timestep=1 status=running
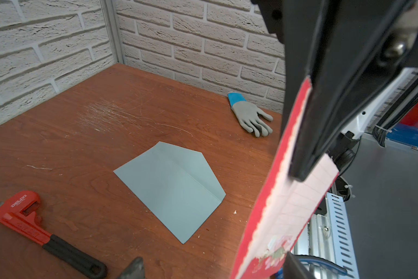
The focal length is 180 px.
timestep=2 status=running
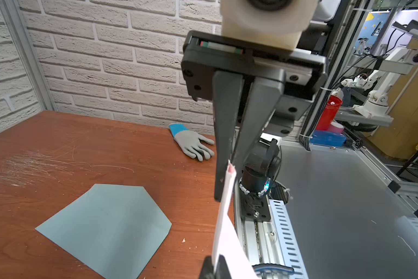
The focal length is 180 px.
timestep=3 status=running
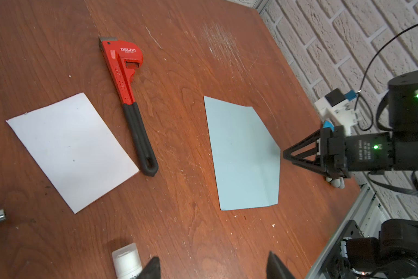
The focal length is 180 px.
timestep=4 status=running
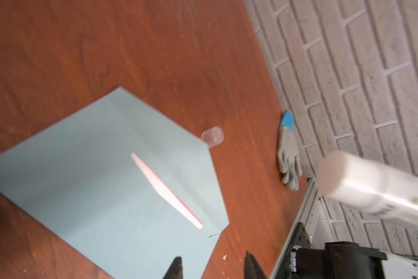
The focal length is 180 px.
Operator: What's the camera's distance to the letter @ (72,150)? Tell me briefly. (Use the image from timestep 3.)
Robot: Around 22.9 cm.
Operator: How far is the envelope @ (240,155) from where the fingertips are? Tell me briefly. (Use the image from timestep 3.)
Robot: About 29.3 cm.
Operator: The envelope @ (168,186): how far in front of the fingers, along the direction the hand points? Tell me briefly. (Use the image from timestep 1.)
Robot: Roughly 27.3 cm ahead of the tips.
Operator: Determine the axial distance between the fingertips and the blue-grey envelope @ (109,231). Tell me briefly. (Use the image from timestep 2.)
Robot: Roughly 20.6 cm.
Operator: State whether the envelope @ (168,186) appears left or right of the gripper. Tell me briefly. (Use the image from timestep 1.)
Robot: Left.
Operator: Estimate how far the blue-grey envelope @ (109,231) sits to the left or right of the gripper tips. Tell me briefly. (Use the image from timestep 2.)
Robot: Maybe 20.7 cm left.
